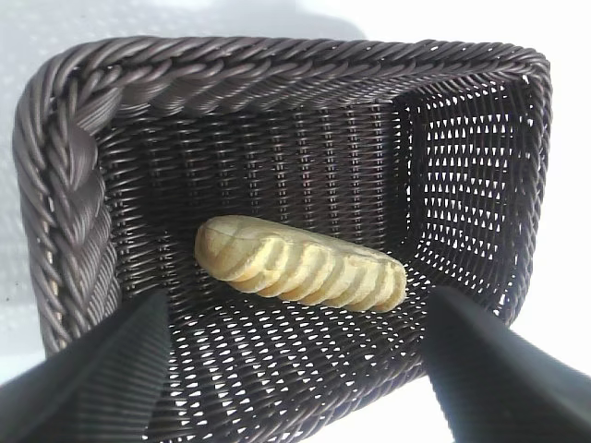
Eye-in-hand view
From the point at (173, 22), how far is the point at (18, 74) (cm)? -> They're about 8.8 cm apart.
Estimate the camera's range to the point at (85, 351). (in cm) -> 8.4 cm or so.
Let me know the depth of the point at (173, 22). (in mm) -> I'd estimate 282 mm.
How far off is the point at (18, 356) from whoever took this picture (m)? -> It's roughly 0.273 m from the lens.
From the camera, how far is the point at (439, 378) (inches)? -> Somewhere near 4.6 in.
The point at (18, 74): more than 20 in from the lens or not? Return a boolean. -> false
